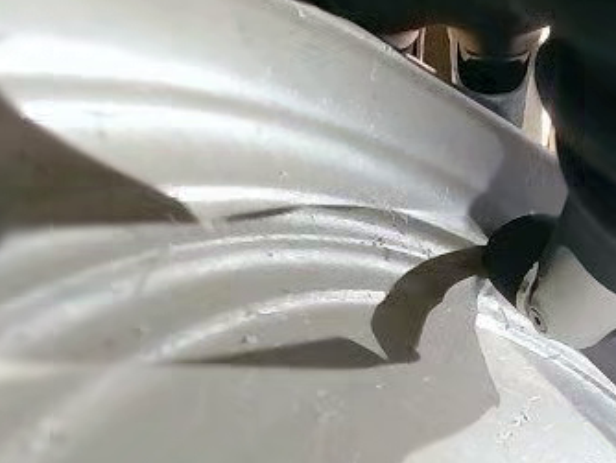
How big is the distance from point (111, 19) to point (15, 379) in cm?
6.2

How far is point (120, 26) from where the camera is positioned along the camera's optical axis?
4.52 inches

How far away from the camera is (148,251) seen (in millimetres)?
121

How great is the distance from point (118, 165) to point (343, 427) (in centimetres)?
6.6

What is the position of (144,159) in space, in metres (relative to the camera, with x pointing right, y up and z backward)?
(-0.030, 0.013, -0.124)

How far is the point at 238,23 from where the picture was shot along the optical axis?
0.374ft

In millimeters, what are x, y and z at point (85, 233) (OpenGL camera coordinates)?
(-39, -1, -116)

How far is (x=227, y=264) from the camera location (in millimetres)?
126

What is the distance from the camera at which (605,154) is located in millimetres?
74

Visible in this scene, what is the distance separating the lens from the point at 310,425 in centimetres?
11.2

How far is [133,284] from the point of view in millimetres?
118

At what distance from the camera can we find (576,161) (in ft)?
0.27

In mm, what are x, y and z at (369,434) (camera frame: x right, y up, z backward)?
(12, -41, -113)

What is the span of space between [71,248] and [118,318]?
0.048ft

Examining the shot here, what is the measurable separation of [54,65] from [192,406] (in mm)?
62

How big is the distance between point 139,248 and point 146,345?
0.02m

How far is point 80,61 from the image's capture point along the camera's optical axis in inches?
4.51

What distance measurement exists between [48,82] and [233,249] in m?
0.04
